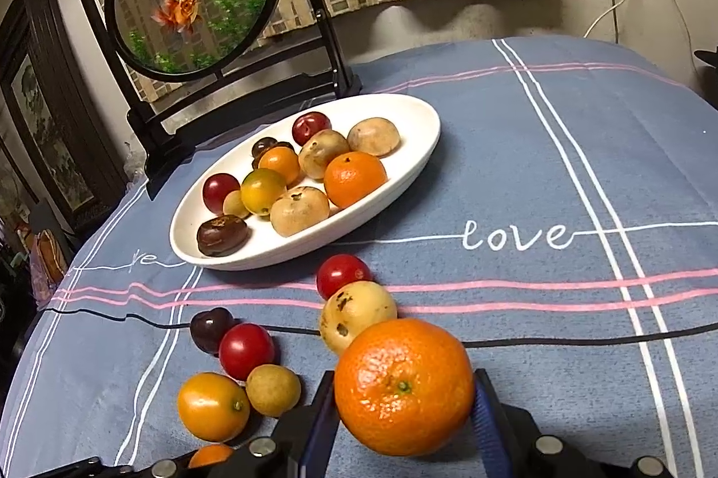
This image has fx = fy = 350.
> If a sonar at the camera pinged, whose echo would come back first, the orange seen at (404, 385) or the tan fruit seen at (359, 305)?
the orange
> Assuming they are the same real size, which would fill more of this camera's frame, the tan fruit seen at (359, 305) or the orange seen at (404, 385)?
the orange
